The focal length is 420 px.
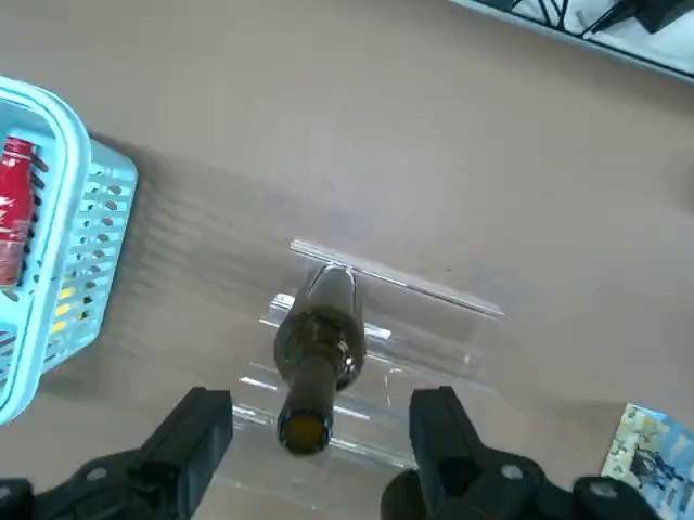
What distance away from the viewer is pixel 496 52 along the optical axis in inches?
20.58

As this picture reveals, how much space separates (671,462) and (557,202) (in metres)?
0.339

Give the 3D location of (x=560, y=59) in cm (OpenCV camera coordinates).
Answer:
(26.5, -26.0, 52.5)

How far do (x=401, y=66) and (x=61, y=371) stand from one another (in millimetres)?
597

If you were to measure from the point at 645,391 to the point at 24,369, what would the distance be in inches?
28.77

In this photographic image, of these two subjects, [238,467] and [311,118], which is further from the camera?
[238,467]

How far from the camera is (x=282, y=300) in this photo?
549 mm

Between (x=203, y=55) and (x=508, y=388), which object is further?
(x=508, y=388)

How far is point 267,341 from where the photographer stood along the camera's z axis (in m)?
0.555

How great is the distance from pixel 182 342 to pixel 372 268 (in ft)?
0.885

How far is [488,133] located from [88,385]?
622 millimetres

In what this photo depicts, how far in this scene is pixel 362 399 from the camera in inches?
22.28

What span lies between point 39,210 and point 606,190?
2.401ft

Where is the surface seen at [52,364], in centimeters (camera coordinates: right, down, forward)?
(-33.2, 11.2, 46.4)

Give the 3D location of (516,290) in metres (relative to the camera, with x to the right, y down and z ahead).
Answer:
(0.220, 0.035, 0.554)

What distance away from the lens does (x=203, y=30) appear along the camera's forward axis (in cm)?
51.4

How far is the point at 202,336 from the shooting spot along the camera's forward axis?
0.553 m

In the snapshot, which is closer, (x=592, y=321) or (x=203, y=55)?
(x=203, y=55)

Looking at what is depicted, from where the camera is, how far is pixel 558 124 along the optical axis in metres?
0.533

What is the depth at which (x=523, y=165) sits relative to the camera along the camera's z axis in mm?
538

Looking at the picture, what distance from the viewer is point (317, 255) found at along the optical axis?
0.545 metres
